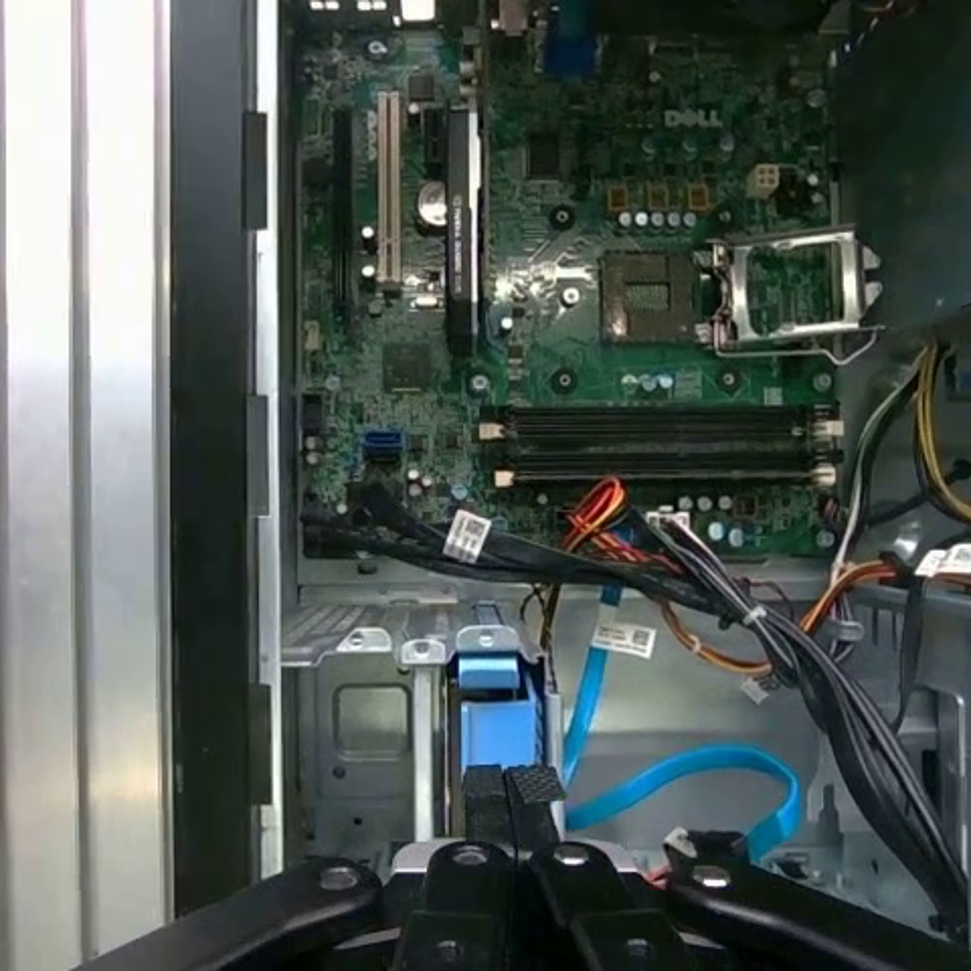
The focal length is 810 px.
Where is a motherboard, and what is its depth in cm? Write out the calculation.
Pixel: (514, 197)
Edge pixels: (566, 507), (570, 48)
Span in pixels = sqrt((570 - 566)^2 + (507 - 48)^2) = 459 px
Real span ≈ 20.9 cm
Distance from the camera = focal length * real span / span in pixels = 810 * 20.9 / 459 = 36.9 cm
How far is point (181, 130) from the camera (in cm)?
20.5
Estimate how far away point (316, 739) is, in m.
0.376
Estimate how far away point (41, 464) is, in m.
0.385
